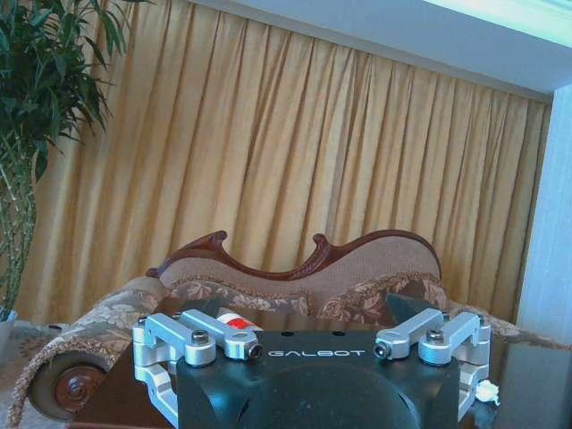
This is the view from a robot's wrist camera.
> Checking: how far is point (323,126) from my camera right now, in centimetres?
Depth: 255.7 cm.
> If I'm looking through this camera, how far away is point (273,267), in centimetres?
That's 249.5 cm.
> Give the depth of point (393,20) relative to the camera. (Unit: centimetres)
The depth is 204.0 cm.
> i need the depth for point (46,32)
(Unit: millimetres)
I'd say 1629 mm.
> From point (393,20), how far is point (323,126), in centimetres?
Just about 79.7 cm.
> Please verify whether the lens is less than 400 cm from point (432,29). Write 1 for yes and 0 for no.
1
